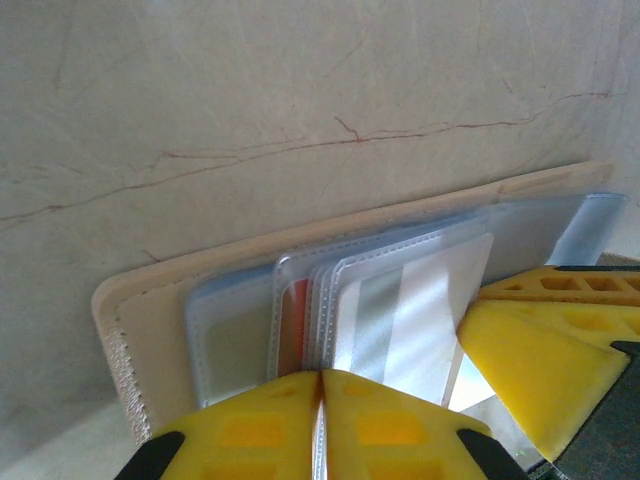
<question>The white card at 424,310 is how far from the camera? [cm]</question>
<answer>It's about 10 cm away.</answer>
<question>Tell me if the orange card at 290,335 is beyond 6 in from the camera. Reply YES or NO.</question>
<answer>NO</answer>
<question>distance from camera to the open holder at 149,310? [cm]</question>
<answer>Roughly 7 cm.</answer>
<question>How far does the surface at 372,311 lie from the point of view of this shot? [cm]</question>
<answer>The depth is 9 cm.</answer>
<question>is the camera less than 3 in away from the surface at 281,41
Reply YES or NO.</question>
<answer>YES</answer>
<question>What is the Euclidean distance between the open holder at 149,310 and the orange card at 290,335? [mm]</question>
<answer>About 30 mm apart.</answer>
